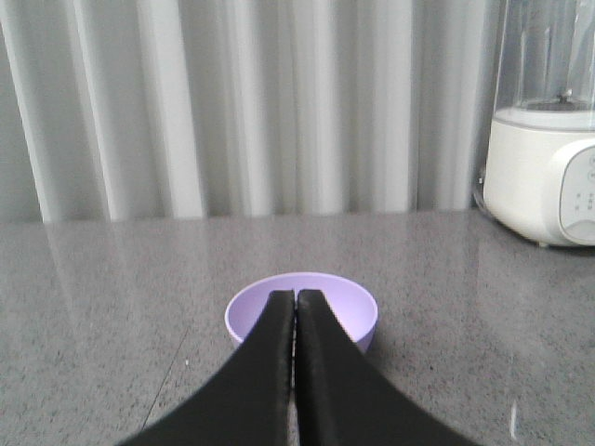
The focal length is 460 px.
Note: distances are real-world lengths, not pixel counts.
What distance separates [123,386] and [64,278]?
0.273 meters

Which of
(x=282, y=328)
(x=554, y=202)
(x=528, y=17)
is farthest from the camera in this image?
(x=528, y=17)

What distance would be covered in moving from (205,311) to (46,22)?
1.890 ft

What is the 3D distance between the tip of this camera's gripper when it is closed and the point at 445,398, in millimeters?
310

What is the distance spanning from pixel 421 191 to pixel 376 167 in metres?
0.097

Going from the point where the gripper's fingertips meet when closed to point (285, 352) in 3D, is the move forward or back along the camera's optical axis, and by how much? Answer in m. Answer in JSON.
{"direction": "back", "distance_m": 0.034}

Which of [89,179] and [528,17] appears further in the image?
[89,179]

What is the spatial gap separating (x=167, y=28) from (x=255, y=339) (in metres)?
0.743

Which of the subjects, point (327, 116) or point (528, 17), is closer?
point (528, 17)

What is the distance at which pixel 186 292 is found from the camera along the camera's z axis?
567 millimetres

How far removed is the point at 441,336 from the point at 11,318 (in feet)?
1.552

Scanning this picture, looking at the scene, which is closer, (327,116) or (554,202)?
(554,202)

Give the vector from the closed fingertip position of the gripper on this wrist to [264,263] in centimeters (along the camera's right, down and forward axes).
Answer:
(-4.8, 4.6, 51.2)

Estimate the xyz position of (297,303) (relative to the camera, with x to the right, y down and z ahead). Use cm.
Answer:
(-0.1, 2.2, 10.8)

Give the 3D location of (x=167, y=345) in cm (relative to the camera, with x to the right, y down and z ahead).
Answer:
(-13.2, 13.7, 46.4)

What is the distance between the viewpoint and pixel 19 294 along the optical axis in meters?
0.586

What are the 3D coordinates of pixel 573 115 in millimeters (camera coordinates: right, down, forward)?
(349, -119, 597)

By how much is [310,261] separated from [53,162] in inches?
20.17

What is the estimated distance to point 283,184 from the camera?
2.717 ft

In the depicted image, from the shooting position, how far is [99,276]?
621mm

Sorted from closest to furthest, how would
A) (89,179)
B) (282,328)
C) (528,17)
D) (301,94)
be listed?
(282,328)
(528,17)
(301,94)
(89,179)

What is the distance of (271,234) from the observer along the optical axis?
73.6 cm

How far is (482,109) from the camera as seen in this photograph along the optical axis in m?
0.761

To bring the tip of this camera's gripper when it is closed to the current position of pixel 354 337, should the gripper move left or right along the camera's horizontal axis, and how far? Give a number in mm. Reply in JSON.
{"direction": "right", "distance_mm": 50}

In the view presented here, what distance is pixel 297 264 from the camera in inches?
24.54

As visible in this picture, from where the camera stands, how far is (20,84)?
2.506 ft

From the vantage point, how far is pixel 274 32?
0.749m
